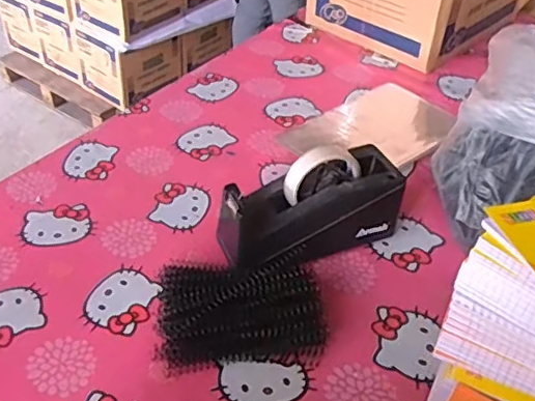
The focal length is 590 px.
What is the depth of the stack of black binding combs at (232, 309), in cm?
58.8
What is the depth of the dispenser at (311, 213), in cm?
65.6
